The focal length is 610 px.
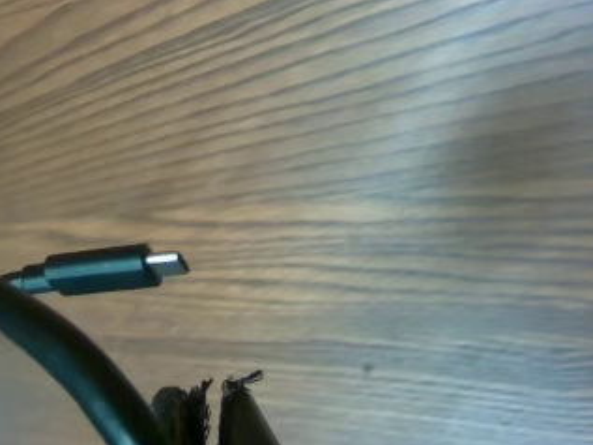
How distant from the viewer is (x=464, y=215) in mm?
275

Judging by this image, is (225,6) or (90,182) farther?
(90,182)

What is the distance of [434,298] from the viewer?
0.287 meters

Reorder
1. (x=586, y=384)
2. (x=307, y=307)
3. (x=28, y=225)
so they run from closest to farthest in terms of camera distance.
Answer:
1. (x=586, y=384)
2. (x=307, y=307)
3. (x=28, y=225)

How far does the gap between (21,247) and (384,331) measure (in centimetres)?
22.3

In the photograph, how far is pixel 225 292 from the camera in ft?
1.054

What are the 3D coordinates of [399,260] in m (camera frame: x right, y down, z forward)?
(0.046, 0.017, 0.289)

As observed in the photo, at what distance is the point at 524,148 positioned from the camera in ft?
0.858

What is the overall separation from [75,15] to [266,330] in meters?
0.197

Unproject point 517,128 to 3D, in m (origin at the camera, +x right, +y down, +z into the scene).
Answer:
(0.089, -0.039, 0.261)

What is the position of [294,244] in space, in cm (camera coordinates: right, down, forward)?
(-0.2, 1.0, 30.3)

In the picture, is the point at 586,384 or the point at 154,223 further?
the point at 154,223

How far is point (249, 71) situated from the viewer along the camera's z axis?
0.290 meters

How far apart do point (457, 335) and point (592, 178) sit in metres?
0.088

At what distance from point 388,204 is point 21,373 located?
10.47 inches

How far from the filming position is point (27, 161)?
344 mm

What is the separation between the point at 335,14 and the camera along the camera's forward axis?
0.272 meters

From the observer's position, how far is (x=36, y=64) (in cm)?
32.7

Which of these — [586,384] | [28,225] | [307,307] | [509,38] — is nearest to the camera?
[509,38]

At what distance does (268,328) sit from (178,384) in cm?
7.0

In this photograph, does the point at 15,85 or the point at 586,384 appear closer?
the point at 586,384

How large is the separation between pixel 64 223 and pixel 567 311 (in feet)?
0.862

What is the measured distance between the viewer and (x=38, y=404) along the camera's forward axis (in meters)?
0.385
